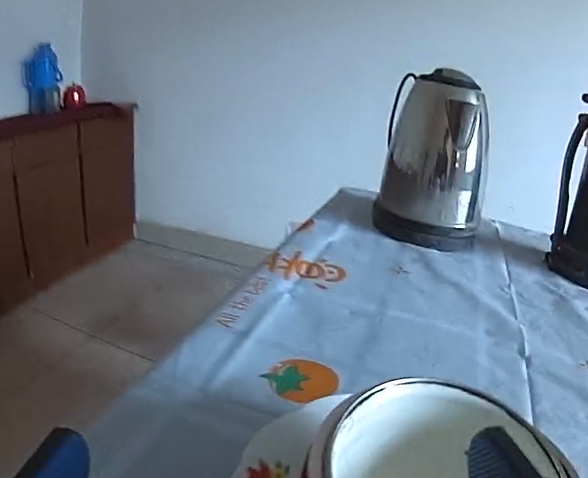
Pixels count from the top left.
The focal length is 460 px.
Tell me the depth offset from the spot at pixel (52,388) to the spot at pixel (225,25). Answer in m. No need to be exact. Number only.
Answer:
0.6
In the actual world, the spot at pixel (109,242) is how far from the spot at pixel (52,388)? Answer in m. No need to be exact. Number only.
Answer:
1.1
Determine whether the spot at pixel (367,129) or the spot at pixel (109,242) is closer to the camera.
Answer:
spot at pixel (367,129)
How far from the spot at pixel (225,25) is the spot at pixel (367,129)? Answer in m. No need to be exact. Number only.
Answer:
0.8
Tell me how far into the scene the spot at pixel (316,249) sits, measured from the camera. Answer in m. No need to be exact. Number only.
Answer:
0.6
Depth of the spot at pixel (311,57) from the viewer? Answer in m. No need to be exact. Number only.
Answer:
1.9
Estimate the camera's range to the spot at pixel (488,98). Answer in m. No need to be exact. Number only.
Answer:
1.7
